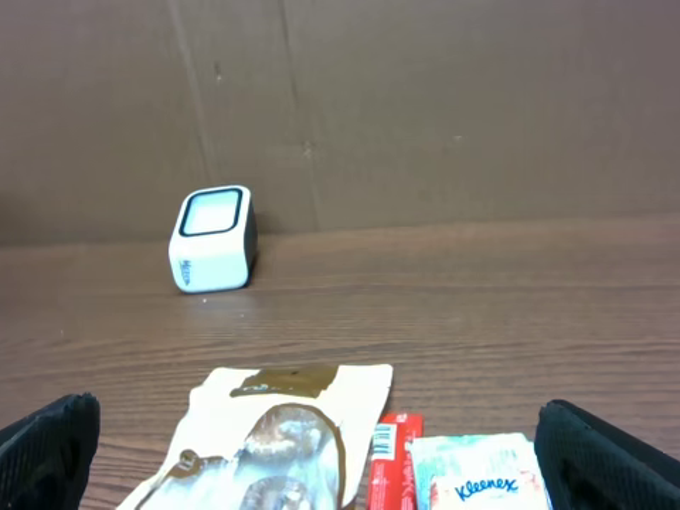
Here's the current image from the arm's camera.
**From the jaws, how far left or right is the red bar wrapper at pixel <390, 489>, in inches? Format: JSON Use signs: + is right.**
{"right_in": 1.6}

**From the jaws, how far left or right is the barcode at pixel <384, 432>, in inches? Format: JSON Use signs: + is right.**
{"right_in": 1.7}

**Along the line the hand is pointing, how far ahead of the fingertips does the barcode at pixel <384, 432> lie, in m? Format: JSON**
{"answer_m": 0.158}

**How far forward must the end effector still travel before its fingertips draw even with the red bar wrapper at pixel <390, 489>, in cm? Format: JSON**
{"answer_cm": 11.5}

